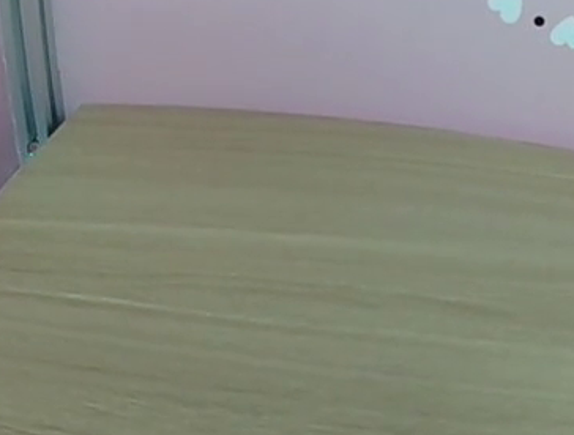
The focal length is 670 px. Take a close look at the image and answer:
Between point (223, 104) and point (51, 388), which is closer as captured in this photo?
point (51, 388)

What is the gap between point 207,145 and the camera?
0.42 meters

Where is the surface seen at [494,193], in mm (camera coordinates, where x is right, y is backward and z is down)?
(119, -374, -16)

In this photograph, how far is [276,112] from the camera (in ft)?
1.53

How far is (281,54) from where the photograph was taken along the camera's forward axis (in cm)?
44.3

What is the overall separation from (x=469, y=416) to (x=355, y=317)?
0.07 meters

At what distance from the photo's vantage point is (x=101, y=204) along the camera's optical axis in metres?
0.36

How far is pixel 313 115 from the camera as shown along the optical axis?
0.45 m

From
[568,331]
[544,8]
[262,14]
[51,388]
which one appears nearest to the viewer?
[51,388]

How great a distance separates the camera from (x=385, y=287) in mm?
304

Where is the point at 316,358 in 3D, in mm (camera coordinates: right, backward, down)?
(12, -267, 57)

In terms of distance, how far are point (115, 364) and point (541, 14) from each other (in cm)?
32.8

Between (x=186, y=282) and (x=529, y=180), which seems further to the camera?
(x=529, y=180)

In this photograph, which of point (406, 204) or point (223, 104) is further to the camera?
point (223, 104)

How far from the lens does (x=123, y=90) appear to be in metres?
0.48

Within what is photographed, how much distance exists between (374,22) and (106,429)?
30.3cm

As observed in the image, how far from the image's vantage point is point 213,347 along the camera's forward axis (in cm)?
27.3

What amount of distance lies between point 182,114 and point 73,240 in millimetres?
152

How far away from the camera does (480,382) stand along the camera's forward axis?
0.836 feet

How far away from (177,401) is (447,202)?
194mm

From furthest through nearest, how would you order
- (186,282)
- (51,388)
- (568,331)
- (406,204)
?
(406,204) → (186,282) → (568,331) → (51,388)

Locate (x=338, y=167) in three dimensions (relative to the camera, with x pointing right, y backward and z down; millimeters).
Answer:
(30, -394, -30)

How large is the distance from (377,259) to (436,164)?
0.10m
